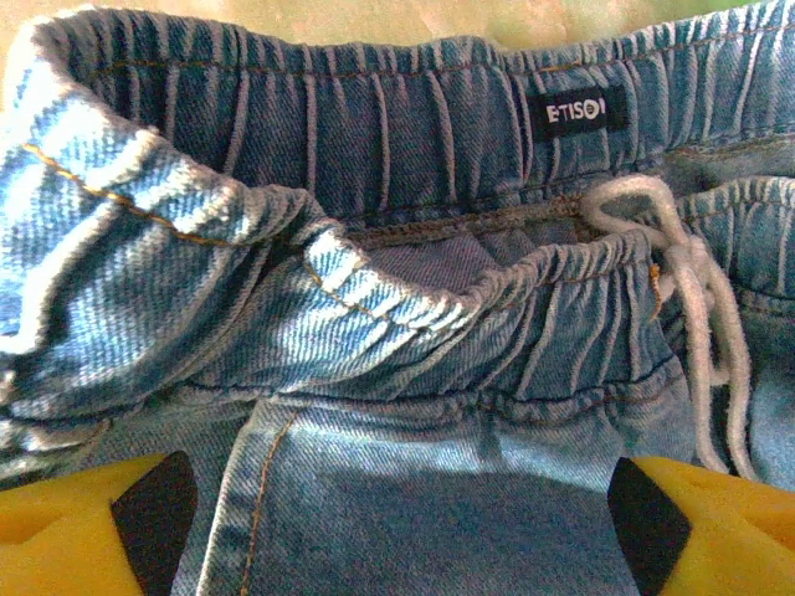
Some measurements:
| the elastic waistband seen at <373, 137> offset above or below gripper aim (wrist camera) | Up: 46 millimetres |
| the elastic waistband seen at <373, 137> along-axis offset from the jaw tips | 69 millimetres |
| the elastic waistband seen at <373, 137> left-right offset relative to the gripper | Left: 9 millimetres |
